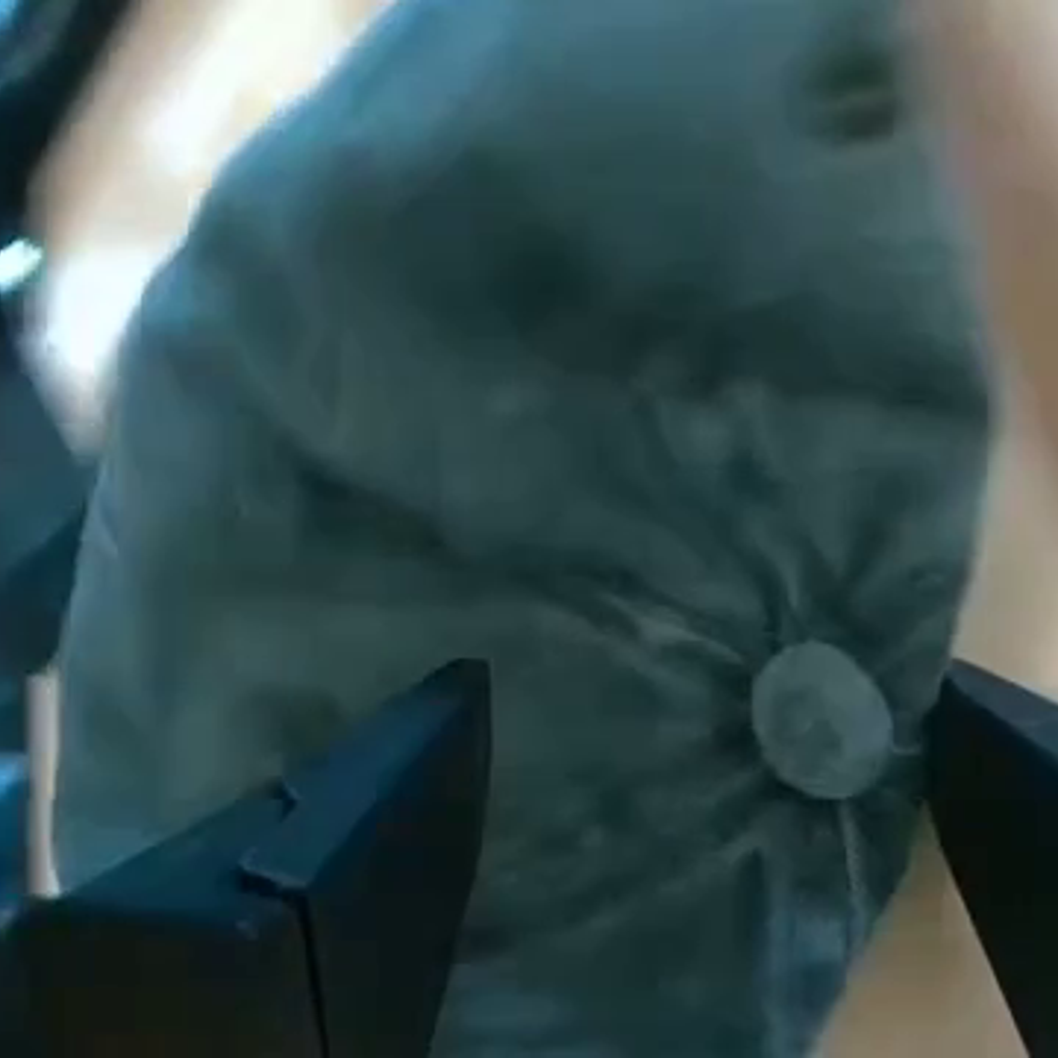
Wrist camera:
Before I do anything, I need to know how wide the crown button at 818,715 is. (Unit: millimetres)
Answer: 15mm
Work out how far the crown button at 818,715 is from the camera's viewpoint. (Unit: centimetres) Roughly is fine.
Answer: 11cm
